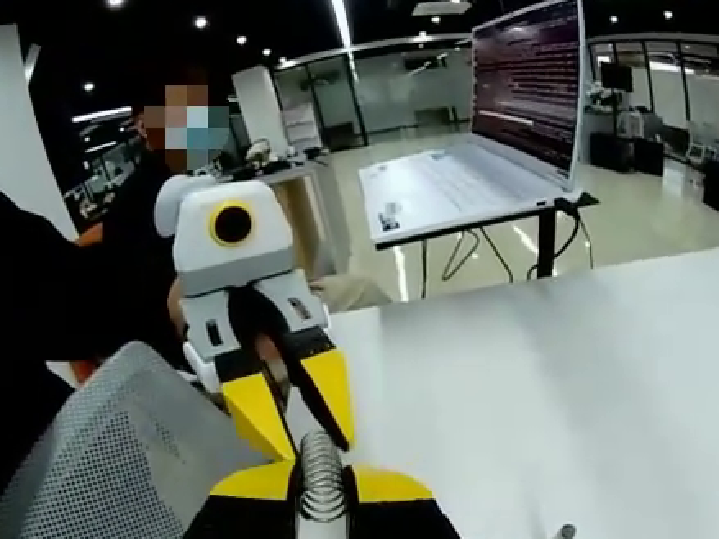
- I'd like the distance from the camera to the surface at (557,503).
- 7.7 inches
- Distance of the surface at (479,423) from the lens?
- 11.3 inches
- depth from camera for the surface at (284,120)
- 222.9 inches
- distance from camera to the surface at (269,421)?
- 5.2 inches
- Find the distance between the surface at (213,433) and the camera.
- 10.1 inches
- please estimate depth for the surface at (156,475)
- 7.6 inches
